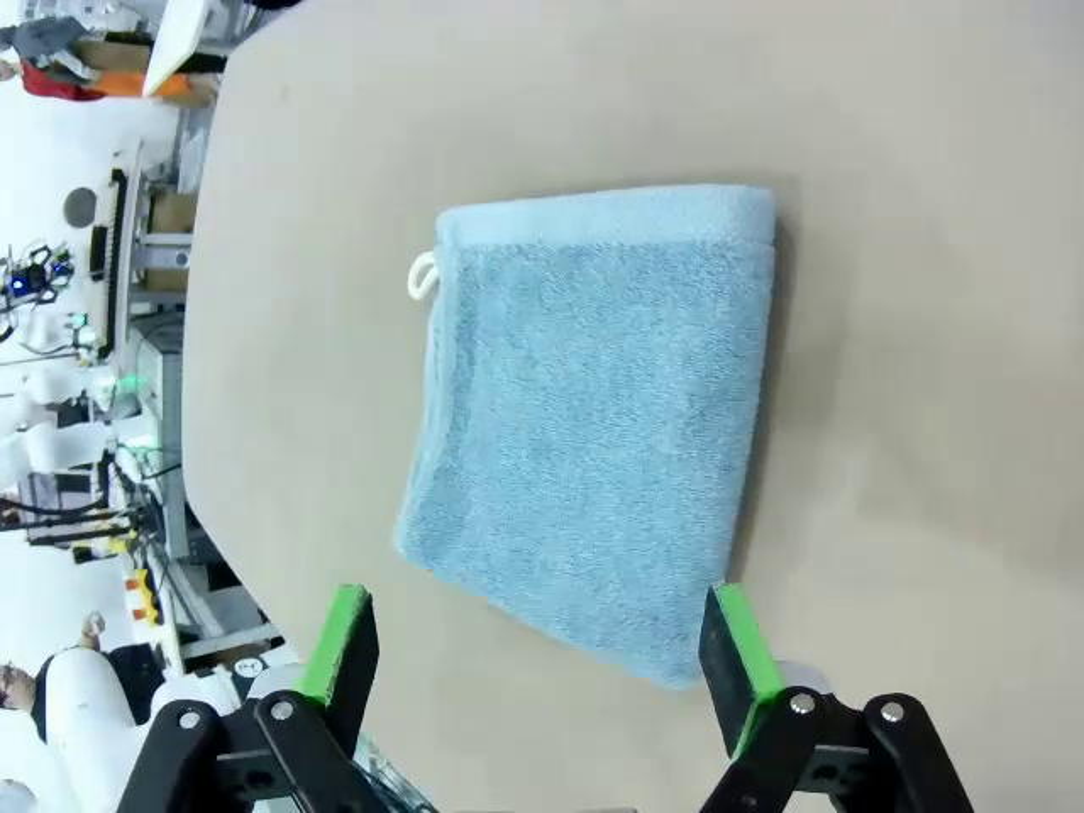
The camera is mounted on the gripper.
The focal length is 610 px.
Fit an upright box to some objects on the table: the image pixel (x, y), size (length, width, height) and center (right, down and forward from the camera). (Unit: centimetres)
1. light blue towel: [595, 359], [17.8, 17.1, 2.0], [0.7, 0.4, 25.3] cm

